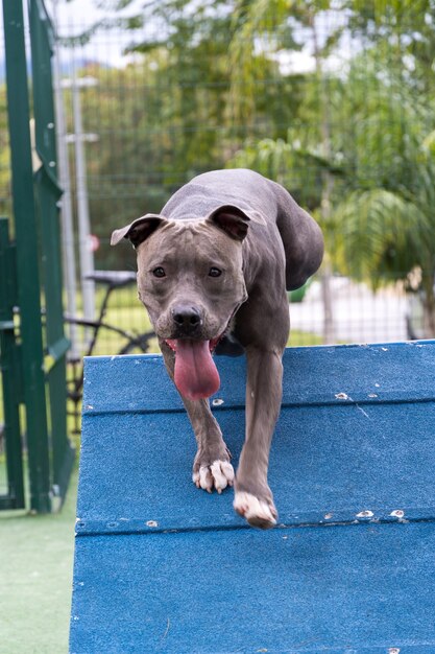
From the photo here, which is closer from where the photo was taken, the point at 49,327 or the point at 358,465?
the point at 358,465

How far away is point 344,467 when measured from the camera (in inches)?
122

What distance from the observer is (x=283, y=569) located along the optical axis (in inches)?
110

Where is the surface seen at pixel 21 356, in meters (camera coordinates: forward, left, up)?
(5.14, 1.04, -0.16)

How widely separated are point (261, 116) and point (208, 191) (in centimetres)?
497

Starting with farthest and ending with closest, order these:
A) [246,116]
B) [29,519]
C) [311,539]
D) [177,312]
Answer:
[246,116]
[29,519]
[311,539]
[177,312]

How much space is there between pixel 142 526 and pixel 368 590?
68 cm

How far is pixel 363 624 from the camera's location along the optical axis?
8.61 ft

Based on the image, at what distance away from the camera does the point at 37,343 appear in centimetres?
510

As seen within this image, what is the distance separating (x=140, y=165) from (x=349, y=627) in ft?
18.8

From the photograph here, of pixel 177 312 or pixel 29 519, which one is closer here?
pixel 177 312

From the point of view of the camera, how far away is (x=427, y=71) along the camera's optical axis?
25.1 ft

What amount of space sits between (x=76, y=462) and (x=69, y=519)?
1.49 metres

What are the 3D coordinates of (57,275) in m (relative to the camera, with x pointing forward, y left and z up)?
(5.92, 0.97, 0.32)

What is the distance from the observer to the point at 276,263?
9.91 ft

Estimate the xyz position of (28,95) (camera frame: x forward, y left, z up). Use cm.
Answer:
(498, 97, 119)

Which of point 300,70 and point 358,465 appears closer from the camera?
point 358,465

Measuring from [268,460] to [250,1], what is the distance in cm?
658

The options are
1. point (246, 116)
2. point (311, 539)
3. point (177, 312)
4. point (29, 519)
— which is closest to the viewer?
point (177, 312)

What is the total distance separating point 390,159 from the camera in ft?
24.1

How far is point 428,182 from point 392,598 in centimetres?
509

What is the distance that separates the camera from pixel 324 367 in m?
3.59

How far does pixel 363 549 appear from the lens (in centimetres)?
286
